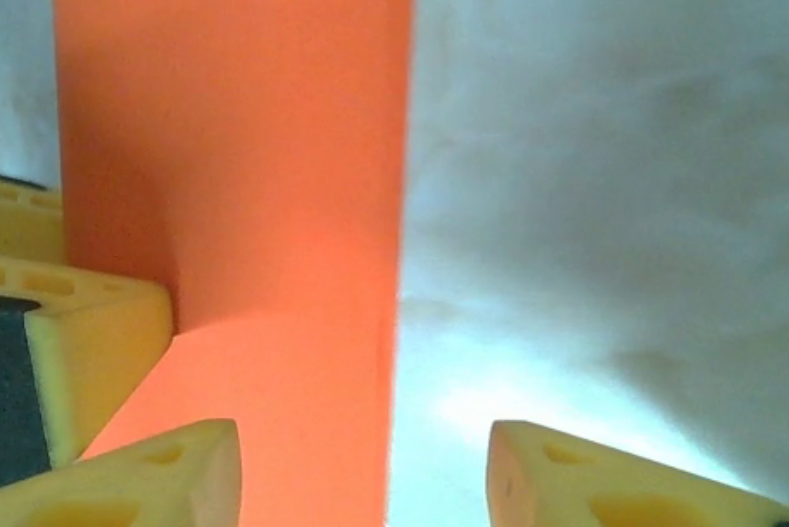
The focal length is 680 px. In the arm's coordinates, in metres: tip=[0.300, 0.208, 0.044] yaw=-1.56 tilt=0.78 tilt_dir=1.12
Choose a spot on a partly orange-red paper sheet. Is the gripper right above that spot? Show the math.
Partly orange-red paper sheet: pixel (232, 12)
Where the gripper would land: (493, 379)
Gap right in the image ≈ -0.060 m
Gap up in the image ≈ 0.068 m
Image right, in the arm's axes = (cos(yaw), sin(yaw)) = (cos(-1.56), sin(-1.56)) = (0.011, -1.000)
Image up, in the arm's axes = (-sin(yaw), cos(yaw)) = (1.000, 0.011)
Move = gap right × image right + gap up × image up = -0.060 × (0.011, -1.000) + 0.068 × (1.000, 0.011) = (0.067, 0.061) m
Goal = tip + move = (0.300, 0.208) + (0.067, 0.061) = (0.367, 0.269) m
Length of the move = √(0.067² + 0.061²) = 0.091 m
Lined up (within 0.02 m)? 0.091 ≥ 0.02, so no
